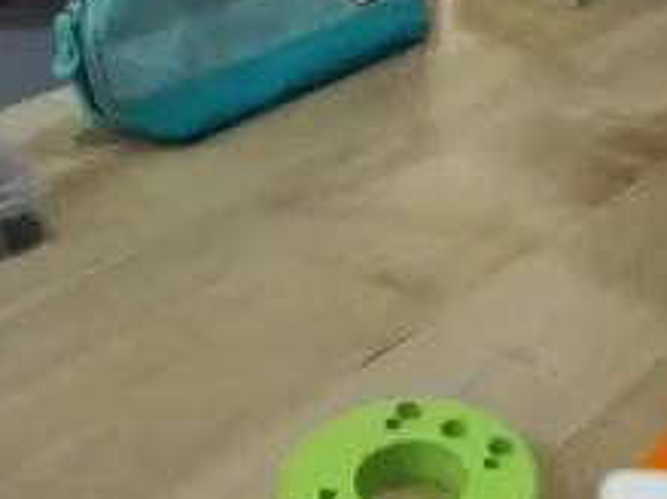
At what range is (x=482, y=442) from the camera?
0.387 m

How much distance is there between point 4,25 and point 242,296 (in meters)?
1.234

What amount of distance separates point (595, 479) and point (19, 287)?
10.93 inches

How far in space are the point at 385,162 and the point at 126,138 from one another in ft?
0.477

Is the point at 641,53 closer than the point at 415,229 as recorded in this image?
No

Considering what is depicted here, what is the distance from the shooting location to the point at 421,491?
39.0 cm

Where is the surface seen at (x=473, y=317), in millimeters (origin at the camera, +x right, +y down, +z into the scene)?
(61, 30, 482)

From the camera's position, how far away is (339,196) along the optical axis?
58.0 cm

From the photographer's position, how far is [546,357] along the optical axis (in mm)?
455

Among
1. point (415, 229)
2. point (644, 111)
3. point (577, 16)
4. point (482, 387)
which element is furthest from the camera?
point (577, 16)

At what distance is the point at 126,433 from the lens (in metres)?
0.439

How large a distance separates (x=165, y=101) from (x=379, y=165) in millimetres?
117

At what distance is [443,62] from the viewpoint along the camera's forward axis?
71.3 centimetres

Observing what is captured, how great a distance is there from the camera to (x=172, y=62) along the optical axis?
62.7 centimetres

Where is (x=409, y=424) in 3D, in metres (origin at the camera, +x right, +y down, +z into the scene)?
(0.027, 0.063, 0.397)

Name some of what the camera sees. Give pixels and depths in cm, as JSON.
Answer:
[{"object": "pouch", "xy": [242, 10], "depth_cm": 65.4}]

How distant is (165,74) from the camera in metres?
0.625

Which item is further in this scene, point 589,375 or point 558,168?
point 558,168
